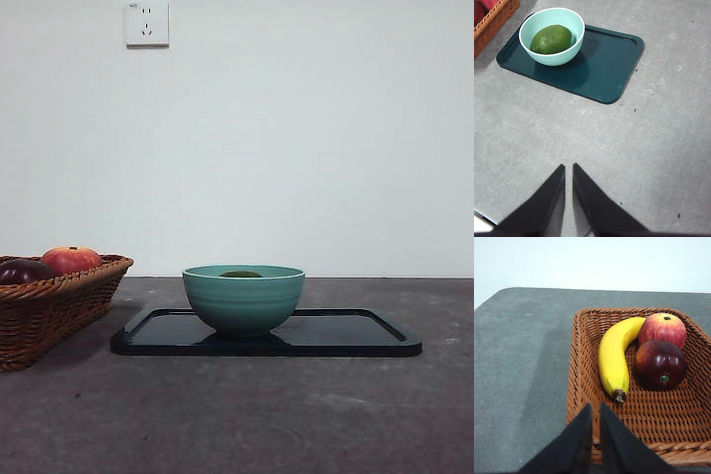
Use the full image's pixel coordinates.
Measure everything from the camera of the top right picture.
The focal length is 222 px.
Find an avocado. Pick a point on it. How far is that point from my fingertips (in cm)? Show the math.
Where the fingertips would meet: pixel (569, 171), depth ≈ 12.3 cm
Avocado: pixel (550, 39), depth ≈ 39.1 cm
Forward = object depth - fingertip depth = 39.1 - 12.3 = 26.8 cm
Right of the fingertips ≈ -3.1 cm
Down from the fingertips ≈ -16.7 cm
Distance = √(forward² + right² + down²) = √(26.8² + (-3.1)² + (-16.7)²) = 31.7 cm
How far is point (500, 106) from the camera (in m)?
0.41
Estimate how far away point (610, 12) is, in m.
0.49
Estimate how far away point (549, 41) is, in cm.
39.1
